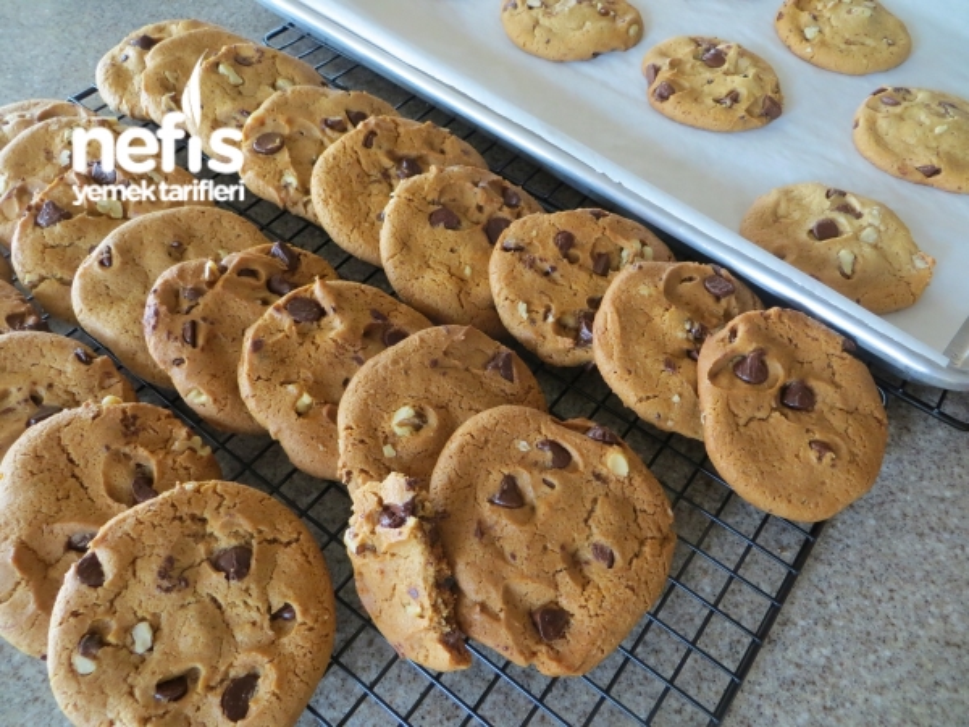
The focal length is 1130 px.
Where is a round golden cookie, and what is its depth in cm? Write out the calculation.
Location: (549, 535)
Edges: (498, 409), (601, 658)
Apparent size = √((601 - 498)² + (658 - 409)²) = 269 px
True size ≈ 7.6 cm
Depth = focal length · true size / apparent size = 1130 · 7.6 / 269 = 31.9 cm
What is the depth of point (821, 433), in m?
0.35
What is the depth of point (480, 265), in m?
0.39
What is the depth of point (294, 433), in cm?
34.7
